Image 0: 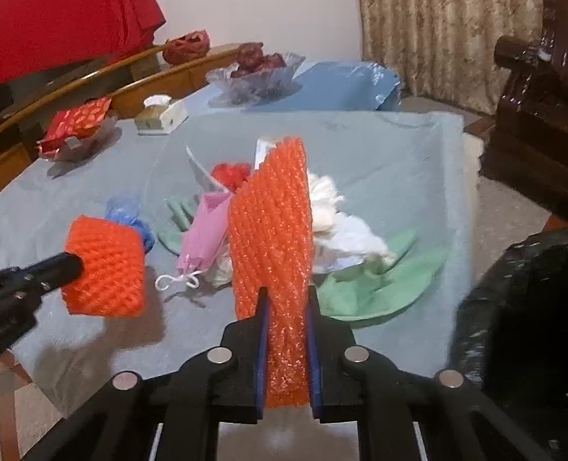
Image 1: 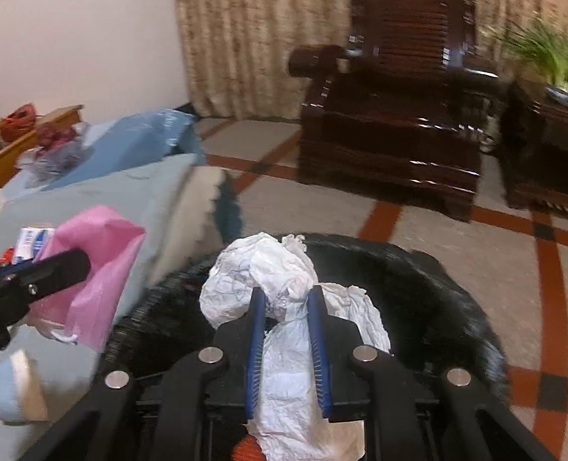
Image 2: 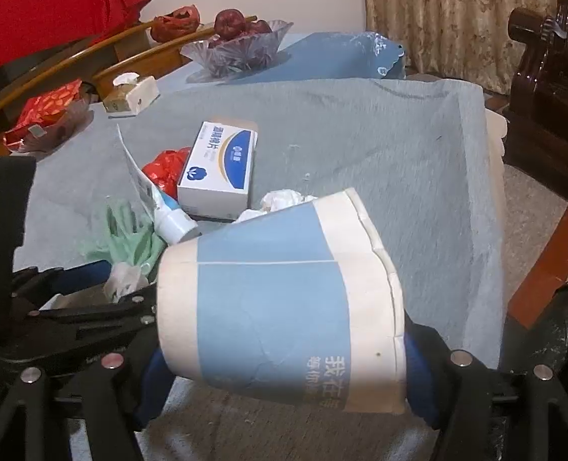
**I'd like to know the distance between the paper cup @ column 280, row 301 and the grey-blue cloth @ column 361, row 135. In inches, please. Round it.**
10 inches.

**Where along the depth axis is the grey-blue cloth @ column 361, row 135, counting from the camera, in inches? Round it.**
12 inches.

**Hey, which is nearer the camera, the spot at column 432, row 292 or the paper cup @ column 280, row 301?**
The paper cup @ column 280, row 301.

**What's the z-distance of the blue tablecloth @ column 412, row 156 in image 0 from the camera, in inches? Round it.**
16 inches.

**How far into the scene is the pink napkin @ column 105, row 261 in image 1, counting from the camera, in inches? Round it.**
6 inches.

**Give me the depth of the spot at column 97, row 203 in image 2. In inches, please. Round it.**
13 inches.

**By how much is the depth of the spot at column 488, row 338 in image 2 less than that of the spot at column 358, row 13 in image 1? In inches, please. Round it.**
48 inches.

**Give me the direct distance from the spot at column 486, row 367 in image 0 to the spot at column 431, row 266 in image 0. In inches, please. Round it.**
4 inches.

